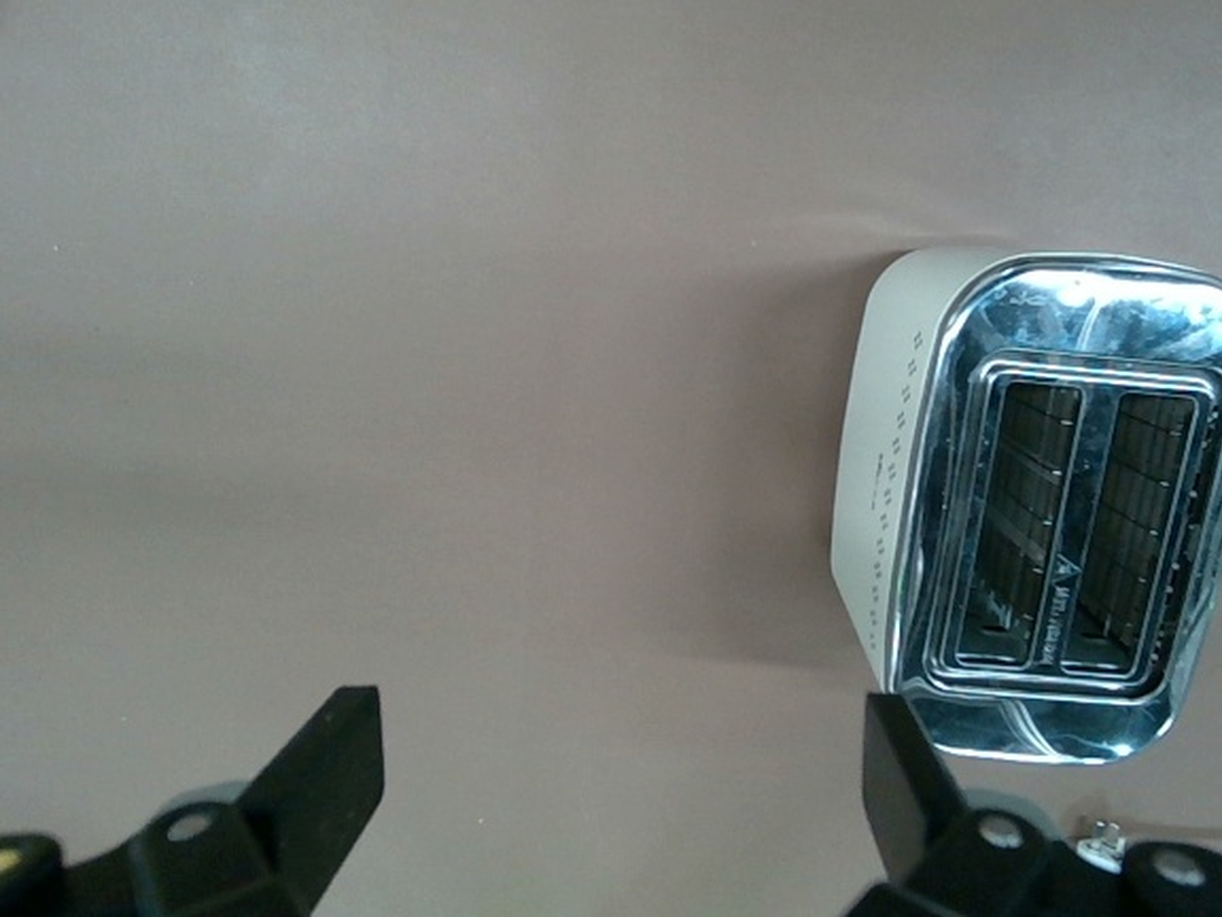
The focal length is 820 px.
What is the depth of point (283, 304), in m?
0.529
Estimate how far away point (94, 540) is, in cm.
56.1
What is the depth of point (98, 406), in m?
0.542
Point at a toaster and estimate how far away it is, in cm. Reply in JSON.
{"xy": [1053, 406], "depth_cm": 38.5}
